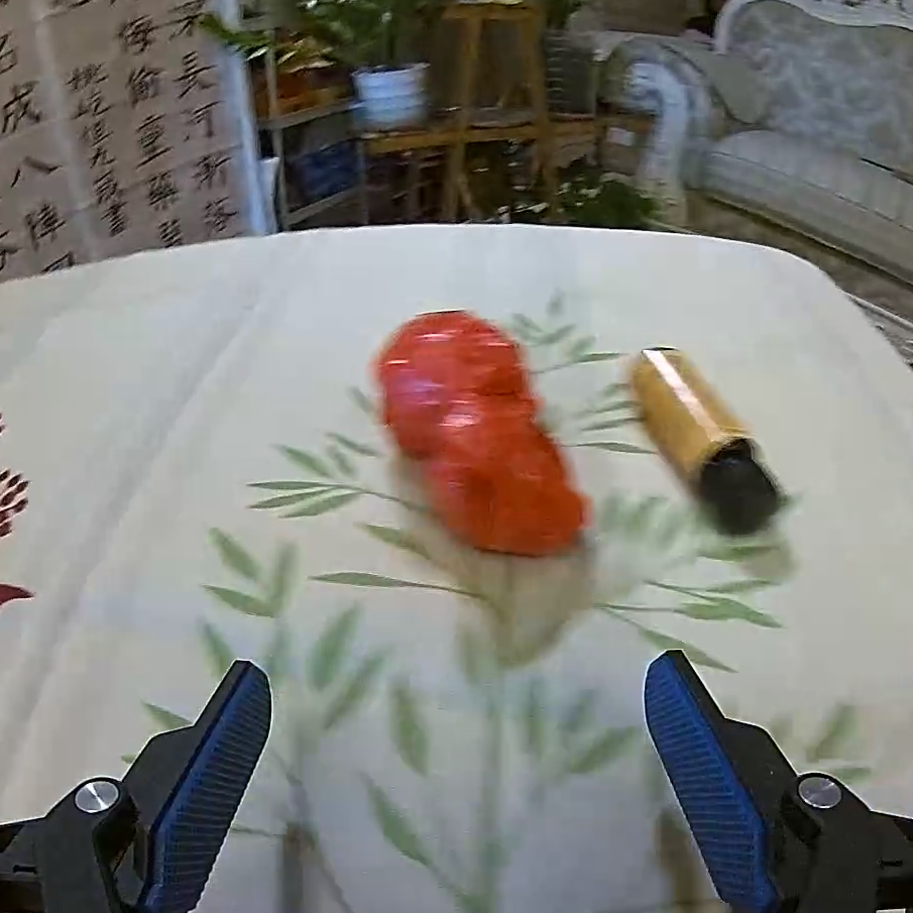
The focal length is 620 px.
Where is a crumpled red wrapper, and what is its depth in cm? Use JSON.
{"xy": [479, 435], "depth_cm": 15.0}
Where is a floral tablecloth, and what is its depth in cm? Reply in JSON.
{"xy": [96, 460], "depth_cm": 20.3}
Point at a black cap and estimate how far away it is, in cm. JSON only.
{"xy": [739, 489], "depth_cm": 16.4}
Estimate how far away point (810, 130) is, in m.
1.477
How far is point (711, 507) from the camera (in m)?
0.182
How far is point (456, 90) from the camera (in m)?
1.051
